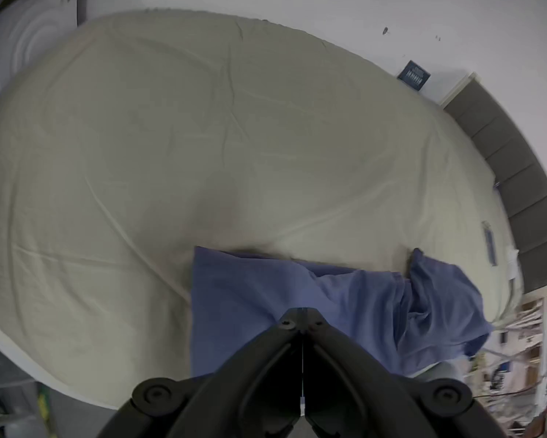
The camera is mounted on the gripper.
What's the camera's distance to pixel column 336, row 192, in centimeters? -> about 26.5 cm
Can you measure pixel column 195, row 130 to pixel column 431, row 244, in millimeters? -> about 416 mm
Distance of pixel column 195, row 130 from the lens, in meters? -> about 0.239 m
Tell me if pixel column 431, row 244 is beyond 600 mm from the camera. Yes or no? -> no
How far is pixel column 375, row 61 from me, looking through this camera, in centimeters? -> about 78.1 cm
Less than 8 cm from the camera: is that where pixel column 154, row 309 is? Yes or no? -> no
